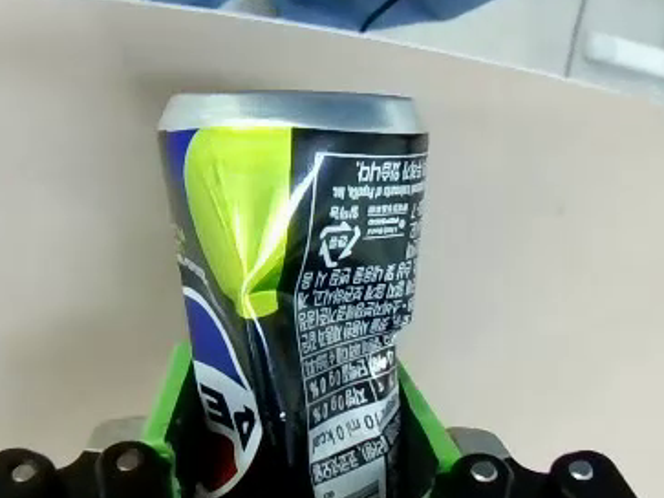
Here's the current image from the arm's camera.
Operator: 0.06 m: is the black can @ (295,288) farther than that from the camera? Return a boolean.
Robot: True
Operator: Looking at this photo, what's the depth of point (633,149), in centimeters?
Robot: Maybe 24 cm.
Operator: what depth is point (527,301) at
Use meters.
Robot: I'd say 0.23 m.
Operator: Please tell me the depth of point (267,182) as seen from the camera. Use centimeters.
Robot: About 11 cm.
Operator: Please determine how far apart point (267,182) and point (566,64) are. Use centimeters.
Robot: They're about 123 cm apart.
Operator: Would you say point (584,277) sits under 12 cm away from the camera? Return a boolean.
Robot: False
